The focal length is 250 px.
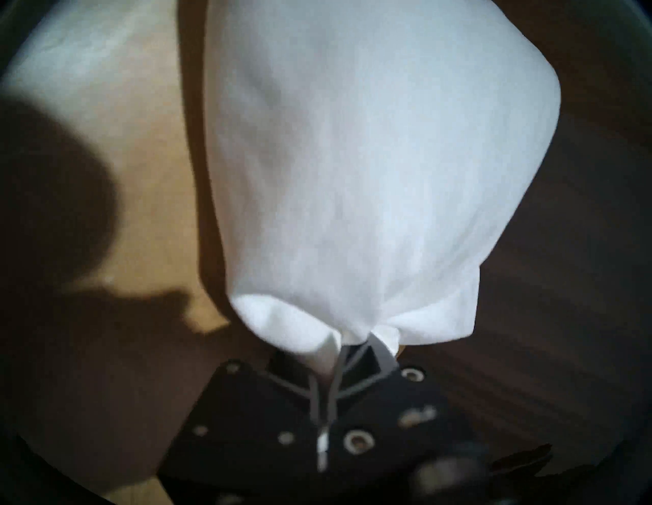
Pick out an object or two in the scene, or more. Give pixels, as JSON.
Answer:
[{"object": "white shirt", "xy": [353, 159]}]

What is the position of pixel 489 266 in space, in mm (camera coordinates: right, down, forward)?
(554, 55, 776)

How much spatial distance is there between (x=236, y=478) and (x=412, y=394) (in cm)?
4.8

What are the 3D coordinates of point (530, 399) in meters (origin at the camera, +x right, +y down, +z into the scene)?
(0.762, 0.545, 0.735)

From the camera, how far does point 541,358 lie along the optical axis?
707 mm

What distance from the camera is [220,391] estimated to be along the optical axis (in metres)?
0.067

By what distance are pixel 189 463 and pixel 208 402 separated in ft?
0.062

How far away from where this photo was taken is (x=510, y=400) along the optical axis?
779mm

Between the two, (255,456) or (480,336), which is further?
(480,336)

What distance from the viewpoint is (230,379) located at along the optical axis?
2.81 inches

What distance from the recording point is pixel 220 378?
7.2 cm

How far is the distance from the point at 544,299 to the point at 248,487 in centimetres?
97.8

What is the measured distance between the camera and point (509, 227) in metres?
0.724

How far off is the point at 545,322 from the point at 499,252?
0.281 m

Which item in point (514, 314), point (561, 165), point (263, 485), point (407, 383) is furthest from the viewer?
point (514, 314)

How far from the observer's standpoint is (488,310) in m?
0.795

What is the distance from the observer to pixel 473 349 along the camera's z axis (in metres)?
0.843

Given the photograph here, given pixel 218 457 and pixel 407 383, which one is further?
pixel 407 383
